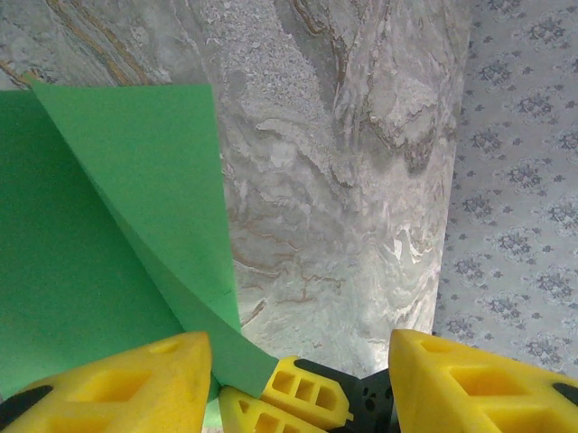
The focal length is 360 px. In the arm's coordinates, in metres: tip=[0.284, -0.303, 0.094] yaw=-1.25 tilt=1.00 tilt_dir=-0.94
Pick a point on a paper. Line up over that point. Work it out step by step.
Paper: pixel (117, 263)
Where the gripper would land: (135, 289)
Gap right in the picture ≈ -0.005 m
Gap up in the picture ≈ 0.012 m
Picture right, in the arm's axes = (cos(yaw), sin(yaw)) = (cos(-1.25), sin(-1.25)) = (0.315, -0.949)
Picture up, in the arm's axes = (-sin(yaw), cos(yaw)) = (0.949, 0.315)
Move = gap right · picture right + gap up · picture up = -0.005 · (0.315, -0.949) + 0.012 · (0.949, 0.315) = (0.010, 0.009) m
Target = tip + move = (0.284, -0.303) + (0.010, 0.009) = (0.294, -0.294) m
Length of the move = √(0.010² + 0.009²) = 0.013 m
Lined up already (within 0.02 m)? 0.013 < 0.02, so yes
